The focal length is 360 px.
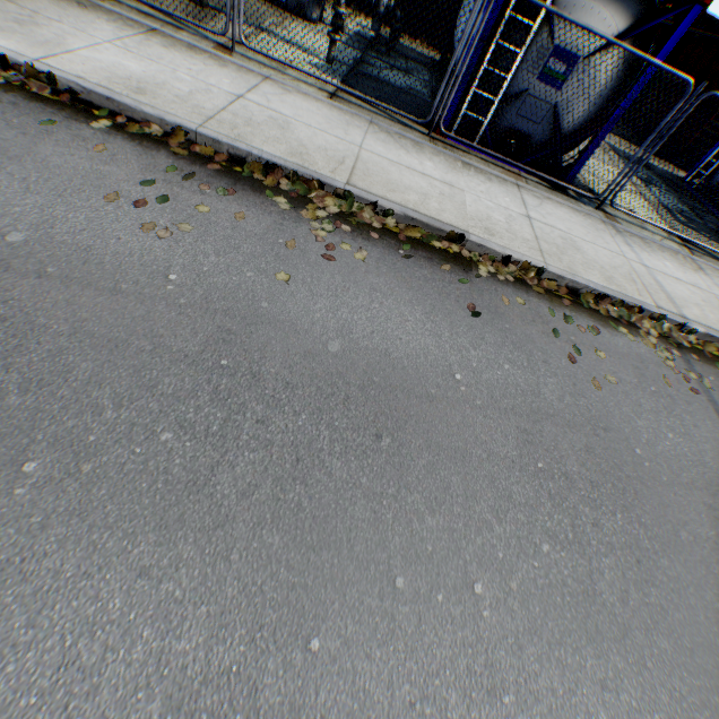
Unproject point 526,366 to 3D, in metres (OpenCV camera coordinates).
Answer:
(1.75, 0.08, 3.81)

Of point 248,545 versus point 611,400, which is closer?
point 248,545

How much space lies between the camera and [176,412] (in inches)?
92.9

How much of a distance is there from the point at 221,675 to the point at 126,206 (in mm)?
3729

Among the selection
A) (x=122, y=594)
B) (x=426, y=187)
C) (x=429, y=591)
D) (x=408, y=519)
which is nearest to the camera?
(x=122, y=594)

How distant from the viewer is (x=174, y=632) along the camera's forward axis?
1709 mm

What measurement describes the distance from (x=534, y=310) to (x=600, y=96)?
4513mm

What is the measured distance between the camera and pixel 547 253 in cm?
528

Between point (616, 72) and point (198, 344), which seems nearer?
point (198, 344)

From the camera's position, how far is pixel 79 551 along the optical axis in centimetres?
178

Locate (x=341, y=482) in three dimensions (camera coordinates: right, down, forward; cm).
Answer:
(-12, 82, 242)

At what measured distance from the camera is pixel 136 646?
164cm

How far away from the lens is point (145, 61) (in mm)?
5035

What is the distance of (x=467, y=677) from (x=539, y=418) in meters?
2.15

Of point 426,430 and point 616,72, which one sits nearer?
point 426,430

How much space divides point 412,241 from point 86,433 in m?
3.95

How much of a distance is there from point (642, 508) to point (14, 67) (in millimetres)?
7848

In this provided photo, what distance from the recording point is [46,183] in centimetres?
327

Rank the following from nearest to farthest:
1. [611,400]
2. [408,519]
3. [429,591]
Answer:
1. [429,591]
2. [408,519]
3. [611,400]

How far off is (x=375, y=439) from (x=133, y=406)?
163 centimetres

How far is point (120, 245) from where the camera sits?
309cm

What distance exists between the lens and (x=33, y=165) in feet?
11.0

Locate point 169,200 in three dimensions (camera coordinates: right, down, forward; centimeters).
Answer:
(-191, -159, 363)
